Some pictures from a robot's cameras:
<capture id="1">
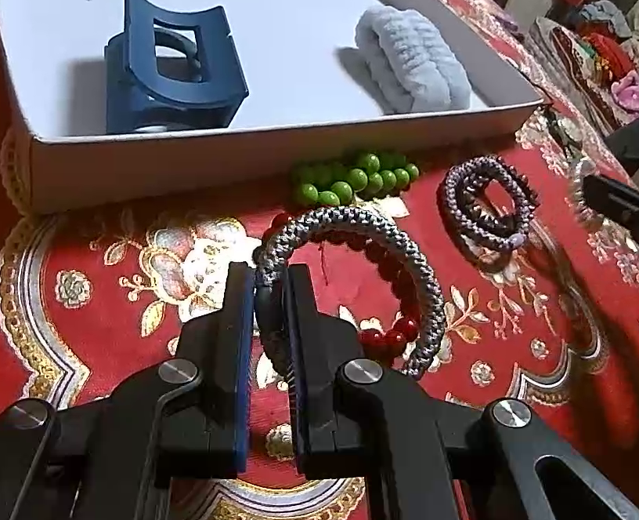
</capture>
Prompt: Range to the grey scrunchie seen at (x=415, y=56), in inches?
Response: 10.1

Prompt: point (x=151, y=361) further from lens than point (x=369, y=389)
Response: Yes.

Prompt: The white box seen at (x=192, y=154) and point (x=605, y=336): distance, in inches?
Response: 9.6

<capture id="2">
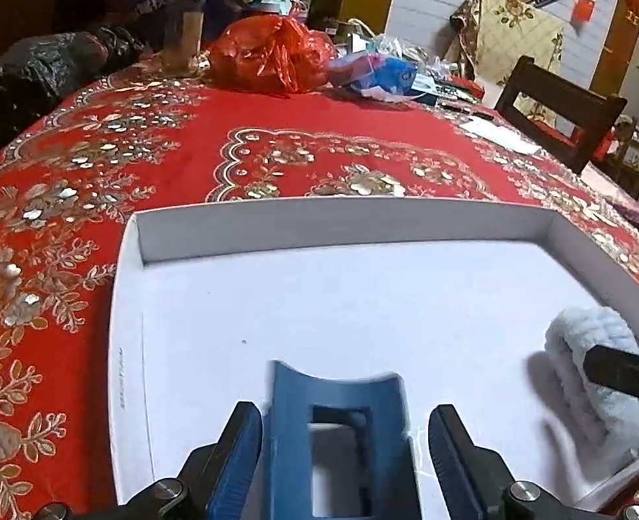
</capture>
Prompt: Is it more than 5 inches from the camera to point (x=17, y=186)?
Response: Yes.

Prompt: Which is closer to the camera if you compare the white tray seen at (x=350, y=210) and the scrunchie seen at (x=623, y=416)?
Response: scrunchie

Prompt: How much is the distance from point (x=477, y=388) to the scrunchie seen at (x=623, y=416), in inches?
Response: 3.1

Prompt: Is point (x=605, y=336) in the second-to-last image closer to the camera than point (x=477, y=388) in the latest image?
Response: No.

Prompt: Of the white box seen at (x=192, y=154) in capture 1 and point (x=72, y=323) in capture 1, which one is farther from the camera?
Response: white box seen at (x=192, y=154) in capture 1

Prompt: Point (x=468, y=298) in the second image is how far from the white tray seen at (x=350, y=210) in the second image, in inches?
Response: 3.7

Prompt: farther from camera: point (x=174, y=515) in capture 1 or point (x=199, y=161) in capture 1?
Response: point (x=199, y=161) in capture 1

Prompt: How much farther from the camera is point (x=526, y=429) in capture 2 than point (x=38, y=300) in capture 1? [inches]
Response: 1.7

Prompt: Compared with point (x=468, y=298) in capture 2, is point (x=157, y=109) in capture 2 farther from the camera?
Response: Yes.

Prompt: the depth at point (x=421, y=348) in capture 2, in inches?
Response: 7.9

